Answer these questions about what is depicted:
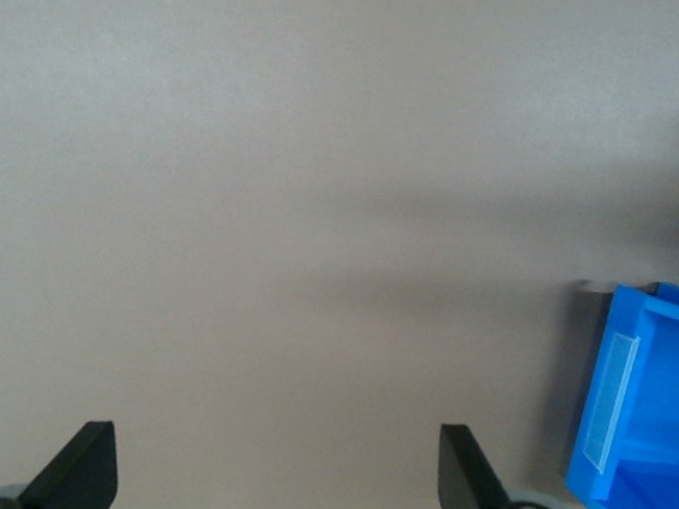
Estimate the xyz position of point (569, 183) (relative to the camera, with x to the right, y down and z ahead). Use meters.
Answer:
(0.245, -0.076, 0.598)

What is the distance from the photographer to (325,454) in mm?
651

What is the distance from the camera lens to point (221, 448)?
0.643 metres

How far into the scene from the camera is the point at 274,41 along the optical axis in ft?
1.805

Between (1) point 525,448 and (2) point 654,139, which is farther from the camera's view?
(1) point 525,448

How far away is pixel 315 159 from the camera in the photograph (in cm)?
57.8

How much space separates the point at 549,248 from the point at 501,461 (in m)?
0.262

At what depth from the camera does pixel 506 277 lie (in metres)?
0.616

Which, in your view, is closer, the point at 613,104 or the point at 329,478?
the point at 613,104

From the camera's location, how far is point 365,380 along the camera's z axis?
634mm

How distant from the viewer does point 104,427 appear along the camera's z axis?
0.141 meters

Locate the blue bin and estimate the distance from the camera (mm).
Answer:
[671,423], 666 mm

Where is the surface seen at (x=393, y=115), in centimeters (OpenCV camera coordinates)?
(5.5, -14.4, 57.3)

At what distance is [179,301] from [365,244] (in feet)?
0.703

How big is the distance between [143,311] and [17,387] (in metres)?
0.178

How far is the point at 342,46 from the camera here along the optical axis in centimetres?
55.5

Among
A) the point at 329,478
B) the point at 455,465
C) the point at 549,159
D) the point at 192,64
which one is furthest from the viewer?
the point at 329,478

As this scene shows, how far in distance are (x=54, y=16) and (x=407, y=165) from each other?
1.276ft
